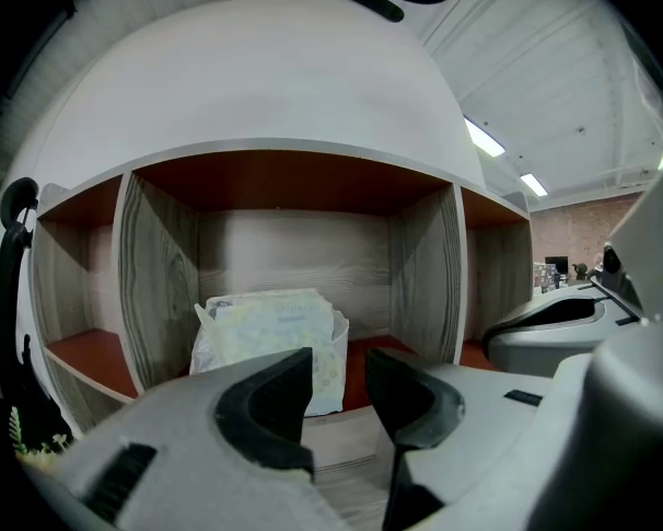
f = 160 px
depth at the spot at pixel 326,143:
4.2 inches
range to the shelf @ 293,174:
5.3 inches
